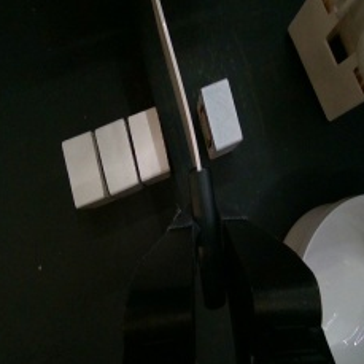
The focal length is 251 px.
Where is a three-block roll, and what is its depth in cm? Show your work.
Location: (113, 161)
Endpoints: (69, 176), (163, 143)
Size in pixels = sqrt((163 - 69)**2 + (176 - 143)**2) = 100 px
Physical size ~ 7.2 cm
Depth = focal length * physical size / size in pixels = 251 * 7.2 / 100 = 18.1 cm
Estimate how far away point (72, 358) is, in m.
0.21
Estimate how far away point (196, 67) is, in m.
0.24
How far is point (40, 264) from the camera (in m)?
0.21
